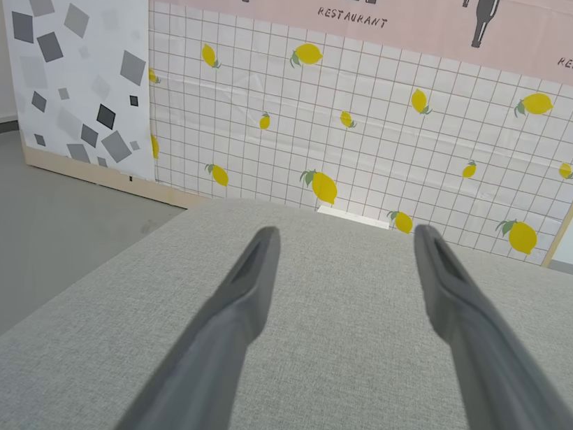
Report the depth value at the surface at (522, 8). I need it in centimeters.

69.4 centimeters or so.

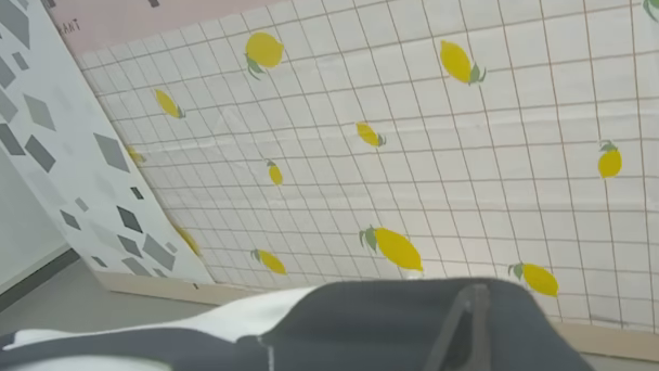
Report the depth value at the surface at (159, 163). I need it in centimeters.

121.6 centimeters or so.

